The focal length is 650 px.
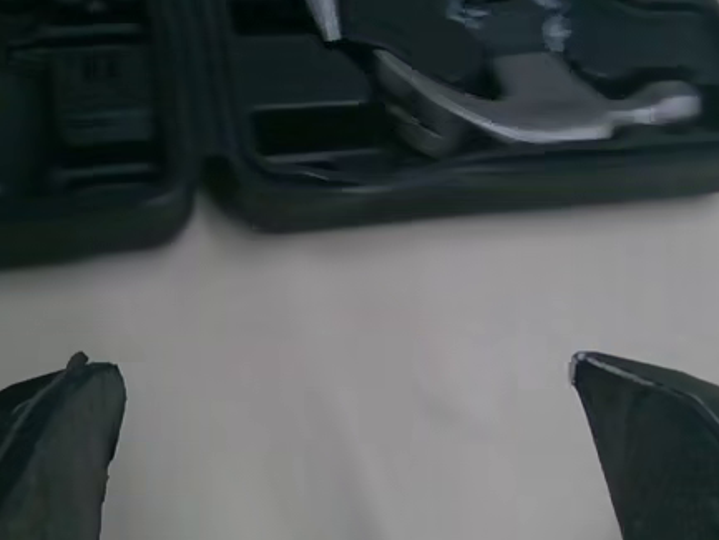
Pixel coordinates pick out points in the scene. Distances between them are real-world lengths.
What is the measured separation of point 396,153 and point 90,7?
106mm

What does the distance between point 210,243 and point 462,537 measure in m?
0.11

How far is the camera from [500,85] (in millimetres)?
223

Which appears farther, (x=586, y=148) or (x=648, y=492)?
(x=586, y=148)

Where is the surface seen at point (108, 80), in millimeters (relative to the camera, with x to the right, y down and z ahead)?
(-75, -56, 192)

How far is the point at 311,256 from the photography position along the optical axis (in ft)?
0.65

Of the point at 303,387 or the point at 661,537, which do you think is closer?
the point at 661,537

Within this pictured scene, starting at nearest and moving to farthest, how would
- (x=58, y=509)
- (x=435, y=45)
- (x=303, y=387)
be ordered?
(x=58, y=509) < (x=303, y=387) < (x=435, y=45)

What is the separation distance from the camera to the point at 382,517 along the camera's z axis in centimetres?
16.6

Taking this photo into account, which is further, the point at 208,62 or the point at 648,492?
the point at 208,62

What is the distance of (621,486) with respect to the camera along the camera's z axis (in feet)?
0.29

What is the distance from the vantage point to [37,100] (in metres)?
0.19

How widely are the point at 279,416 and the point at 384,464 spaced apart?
0.03m

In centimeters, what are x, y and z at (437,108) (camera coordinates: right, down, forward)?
(2.3, -5.0, 20.8)

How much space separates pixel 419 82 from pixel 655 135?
82mm

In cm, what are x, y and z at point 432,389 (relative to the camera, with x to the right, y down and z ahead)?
(2.0, 3.4, 18.5)

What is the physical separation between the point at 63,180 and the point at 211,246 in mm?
45

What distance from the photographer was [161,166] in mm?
182

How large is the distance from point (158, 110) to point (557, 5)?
0.15 m

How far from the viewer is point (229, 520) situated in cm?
15.8

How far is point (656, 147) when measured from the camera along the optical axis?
225mm

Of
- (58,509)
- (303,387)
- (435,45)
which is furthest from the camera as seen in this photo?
(435,45)

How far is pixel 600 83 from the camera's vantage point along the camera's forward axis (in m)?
0.24
